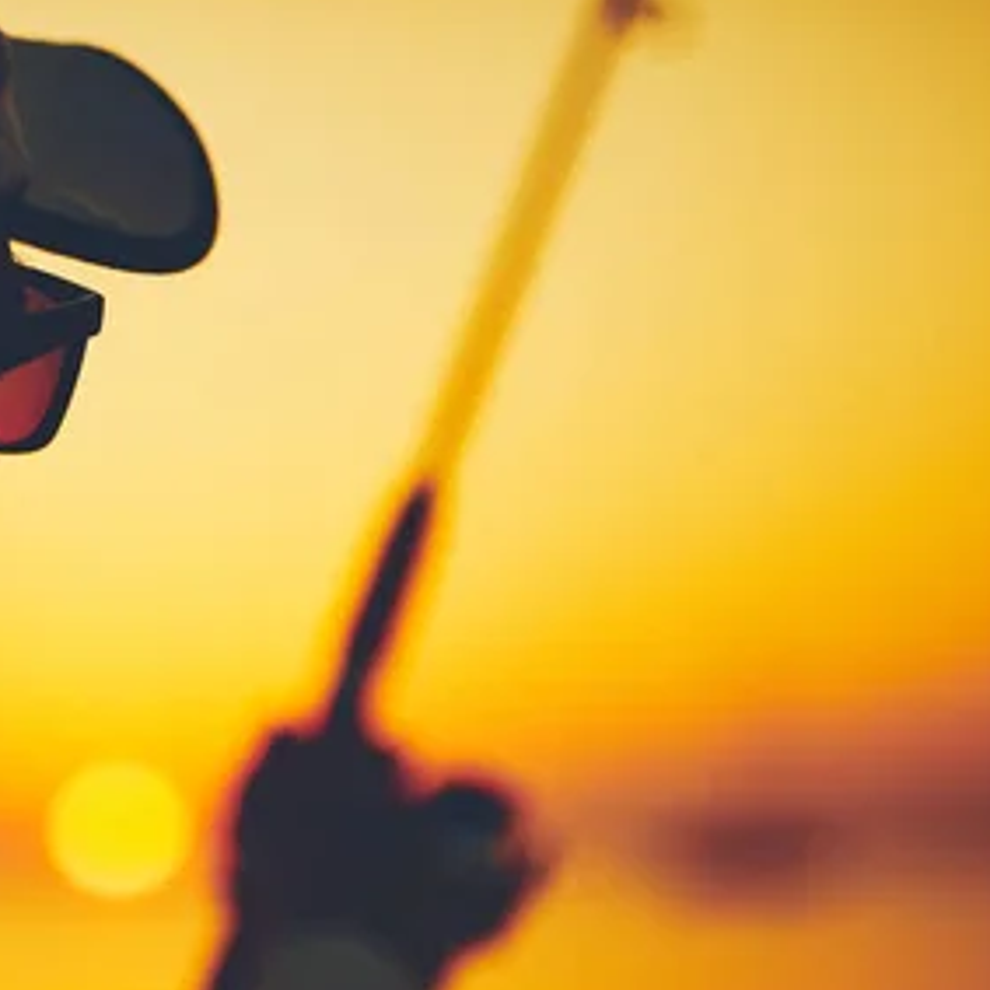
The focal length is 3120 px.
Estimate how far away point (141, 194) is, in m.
0.757
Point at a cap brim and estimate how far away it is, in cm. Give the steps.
Position in the image: (110, 162)
Opposite edges: (26, 40), (183, 271)
Size in pixels = sqrt((183 - 26)^2 + (271 - 40)^2) = 279 px
Actual size ≈ 6.8 cm
Distance = focal length * actual size / size in pixels = 3120 * 6.8 / 279 = 76.0 cm
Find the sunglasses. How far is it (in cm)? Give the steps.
Position in the image: (40, 362)
Opposite edges: (12, 449), (64, 281)
Size in pixels = sqrt((64 - 12)^2 + (449 - 281)^2) = 176 px
Actual size ≈ 4.3 cm
Distance = focal length * actual size / size in pixels = 3120 * 4.3 / 176 = 76.2 cm
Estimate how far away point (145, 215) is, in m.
0.755
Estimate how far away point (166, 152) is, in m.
0.771
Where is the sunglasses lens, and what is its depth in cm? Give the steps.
Position in the image: (26, 390)
Opposite edges: (8, 446), (50, 299)
Size in pixels = sqrt((50 - 8)^2 + (446 - 299)^2) = 153 px
Actual size ≈ 3.9 cm
Distance = focal length * actual size / size in pixels = 3120 * 3.9 / 153 = 79.5 cm
